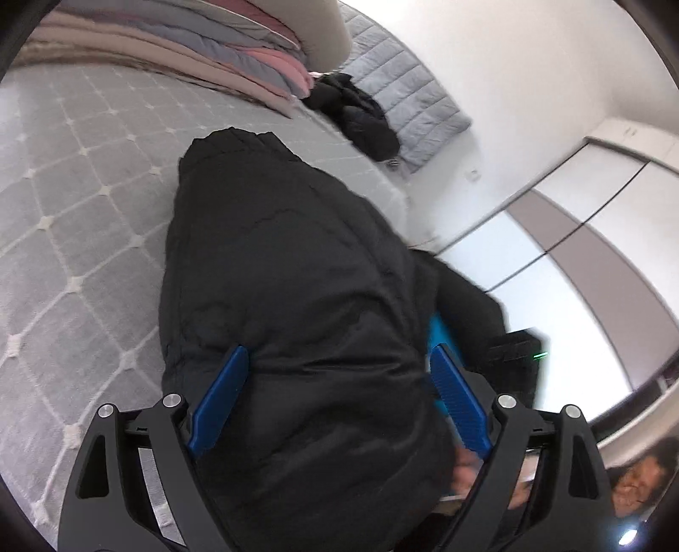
**Question:** Which of the two, point x=388, y=169 or point x=334, y=106, is further from the camera?
**Answer:** Point x=388, y=169.

**Question:** How much is the distance from point x=125, y=309 to point x=453, y=309 (inches)?
**Answer:** Somewhere around 21.8 inches.

**Question:** Say whether point x=453, y=309 is located less than 30 inches from the camera that shot this.
**Answer:** Yes.

**Question:** Can you measure point x=547, y=316 to point x=388, y=169 (inches)?
**Answer:** They're about 43.3 inches apart.

